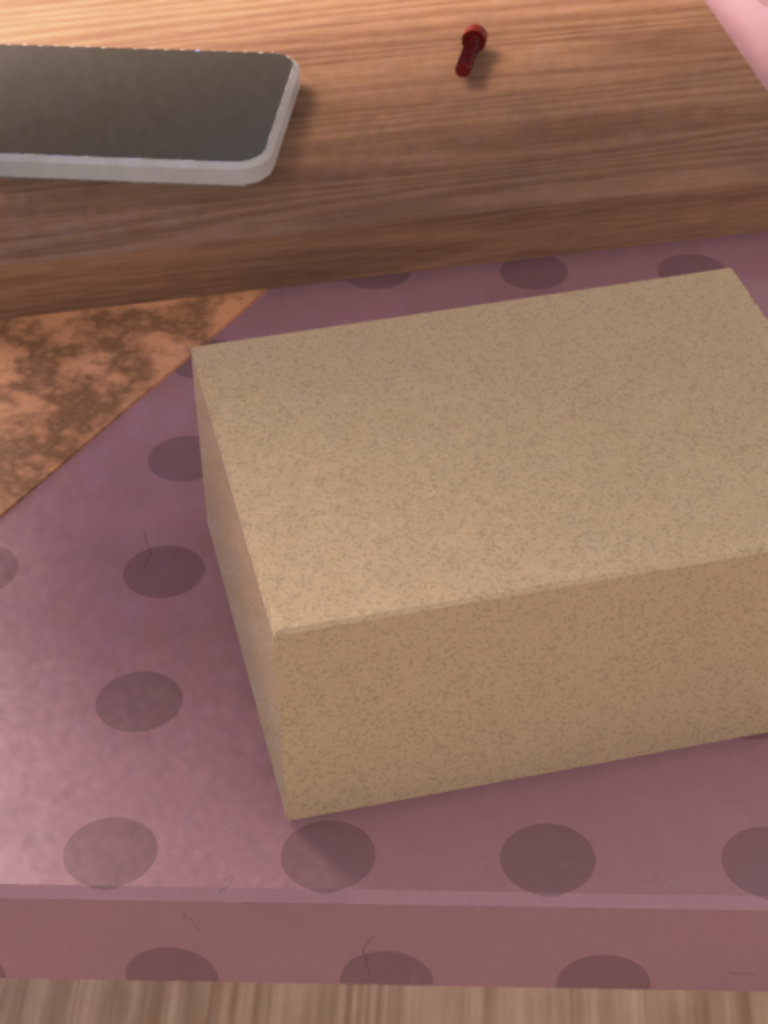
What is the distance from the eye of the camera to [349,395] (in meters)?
0.470

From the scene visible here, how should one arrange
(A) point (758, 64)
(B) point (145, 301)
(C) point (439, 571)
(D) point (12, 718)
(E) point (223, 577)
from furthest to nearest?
(A) point (758, 64) > (B) point (145, 301) > (E) point (223, 577) > (D) point (12, 718) > (C) point (439, 571)

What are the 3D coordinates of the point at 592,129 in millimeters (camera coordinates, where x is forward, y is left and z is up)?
(635, -62, 114)

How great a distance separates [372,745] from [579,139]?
25.9 centimetres

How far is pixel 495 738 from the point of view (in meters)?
0.440

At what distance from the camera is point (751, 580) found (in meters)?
0.430

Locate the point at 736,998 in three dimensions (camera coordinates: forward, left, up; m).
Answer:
(1.203, -0.199, -0.274)

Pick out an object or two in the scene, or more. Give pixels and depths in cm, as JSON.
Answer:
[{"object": "box", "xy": [495, 535], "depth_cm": 43.1}]

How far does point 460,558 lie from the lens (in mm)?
425

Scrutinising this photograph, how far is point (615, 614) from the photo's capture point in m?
0.427

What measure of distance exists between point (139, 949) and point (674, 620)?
129 mm

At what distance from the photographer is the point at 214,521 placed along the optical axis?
49.9 cm

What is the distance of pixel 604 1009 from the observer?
1.199 metres

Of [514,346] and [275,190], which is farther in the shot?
[275,190]

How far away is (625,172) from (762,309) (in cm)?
6.0

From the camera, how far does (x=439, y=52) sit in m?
0.677

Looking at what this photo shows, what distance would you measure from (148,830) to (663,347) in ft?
0.517

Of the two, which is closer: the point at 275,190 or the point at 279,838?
the point at 279,838
